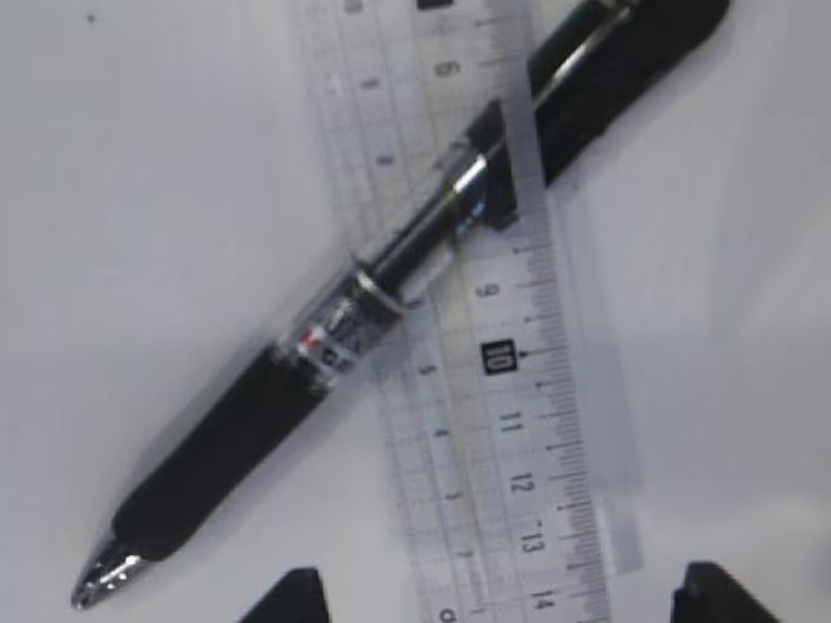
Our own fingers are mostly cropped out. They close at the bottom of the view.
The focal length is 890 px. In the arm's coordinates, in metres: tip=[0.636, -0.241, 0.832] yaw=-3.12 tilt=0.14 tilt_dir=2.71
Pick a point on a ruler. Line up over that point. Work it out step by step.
Ruler: pixel (494, 349)
Going straight down, the gripper lands at: (469, 473)
Error right in the image ~ 0.004 m
Error up in the image ~ 0.020 m
Image right, in the arm's axes = (cos(yaw), sin(yaw)) = (cos(-3.12), sin(-3.12)) = (-1.000, -0.022)
Image up, in the arm's axes = (-sin(yaw), cos(yaw)) = (0.022, -1.000)
Move = error right * image right + error up * image up = 0.004 * (-1.000, -0.022) + 0.020 * (0.022, -1.000) = (-0.004, -0.020) m
Target = tip + move = (0.636, -0.241) + (-0.004, -0.020) = (0.632, -0.261) m
Distance to move = sqrt((-0.004)**2 + (-0.020)**2) = 0.02040 m
Already lined up (within 0.02 m)? 0.02040 >= 0.02, so no
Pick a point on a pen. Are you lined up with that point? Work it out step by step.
Pen: pixel (404, 273)
Going straight down, the gripper lands at: (469, 473)
Error right in the image ~ -0.009 m
Error up in the image ~ 0.034 m
Image right, in the arm's axes = (cos(yaw), sin(yaw)) = (cos(-3.12), sin(-3.12)) = (-1.000, -0.022)
Image up, in the arm's axes = (-sin(yaw), cos(yaw)) = (0.022, -1.000)
Move = error right * image right + error up * image up = -0.009 * (-1.000, -0.022) + 0.034 * (0.022, -1.000) = (0.010, -0.034) m
Target = tip + move = (0.636, -0.241) + (0.010, -0.034) = (0.646, -0.275) m
Distance to move = sqrt(0.010**2 + (-0.034)**2) = 0.035 m
Lined up (within 0.02 m)? 0.035 >= 0.02, so no
